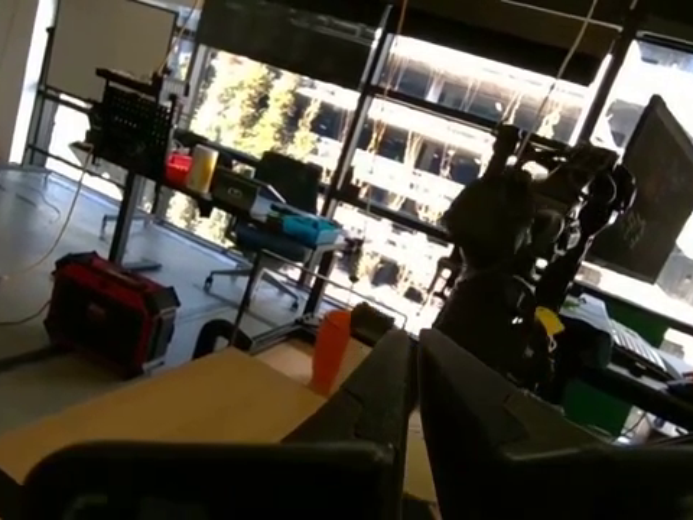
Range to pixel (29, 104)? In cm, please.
392.0 centimeters from the camera.
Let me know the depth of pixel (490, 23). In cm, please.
Depth: 310.1 centimeters.
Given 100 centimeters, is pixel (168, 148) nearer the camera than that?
no
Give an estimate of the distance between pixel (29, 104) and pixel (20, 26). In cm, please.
Looks like 58.2 centimeters.
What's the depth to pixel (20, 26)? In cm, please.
376.9 centimeters.
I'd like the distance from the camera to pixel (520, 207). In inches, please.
Looks like 13.7 inches.
